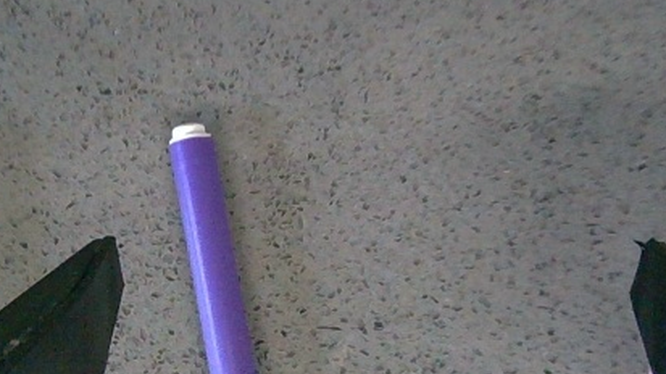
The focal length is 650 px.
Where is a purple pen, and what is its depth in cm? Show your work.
Position in the image: (192, 152)
Edge pixels: (200, 321), (244, 313)
Span in pixels = sqrt((244 - 200)^2 + (321 - 313)^2) = 45 px
Physical span ≈ 1.5 cm
Distance = focal length * physical span / span in pixels = 650 * 1.5 / 45 = 21.7 cm
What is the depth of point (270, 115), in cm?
23.7
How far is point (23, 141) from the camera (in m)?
0.234
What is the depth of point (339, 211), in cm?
23.2
